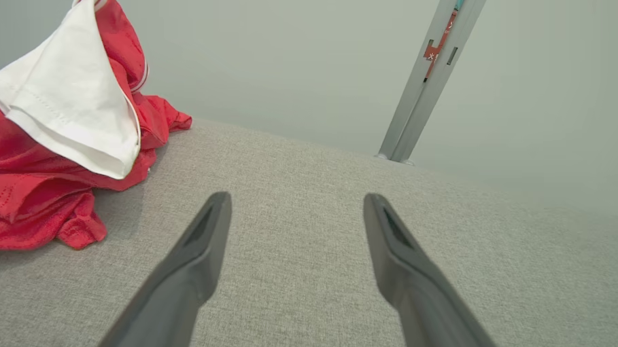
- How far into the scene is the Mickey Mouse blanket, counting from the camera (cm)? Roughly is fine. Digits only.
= No Mickey Mouse blanket in view
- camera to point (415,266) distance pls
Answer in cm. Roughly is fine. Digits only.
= 8
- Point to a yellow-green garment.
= Not visible
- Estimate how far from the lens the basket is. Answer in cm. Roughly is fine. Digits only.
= No basket in view
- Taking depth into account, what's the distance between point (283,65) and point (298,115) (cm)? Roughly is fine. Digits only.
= 11
